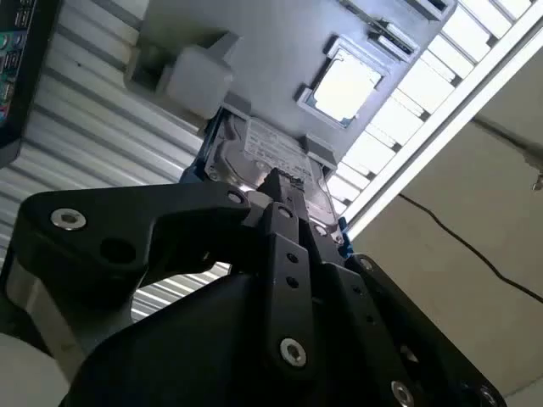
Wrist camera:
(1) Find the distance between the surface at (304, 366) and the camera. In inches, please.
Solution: 2.4in.
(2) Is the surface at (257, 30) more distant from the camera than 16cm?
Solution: Yes
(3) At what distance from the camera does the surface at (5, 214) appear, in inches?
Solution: 15.0in or so.
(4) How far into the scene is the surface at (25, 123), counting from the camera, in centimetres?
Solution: 31.6cm.
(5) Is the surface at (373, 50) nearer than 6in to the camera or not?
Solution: No
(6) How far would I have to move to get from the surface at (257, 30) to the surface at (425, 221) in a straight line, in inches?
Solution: About 50.9in apart.
